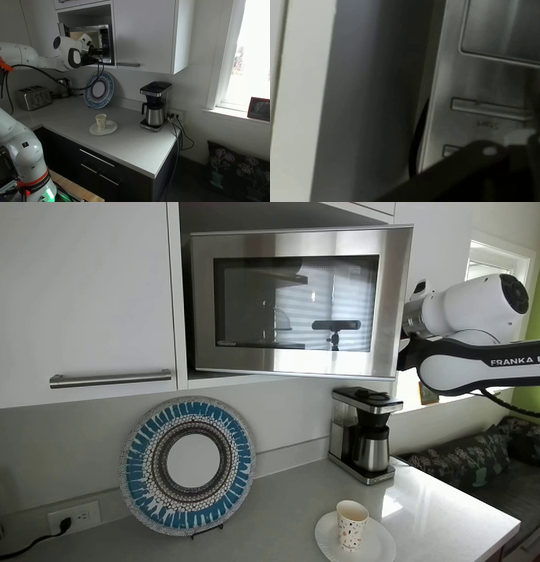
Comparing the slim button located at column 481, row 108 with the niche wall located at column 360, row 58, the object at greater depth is the niche wall.
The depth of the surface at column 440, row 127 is 17 cm.
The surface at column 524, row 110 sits 17 cm from the camera.
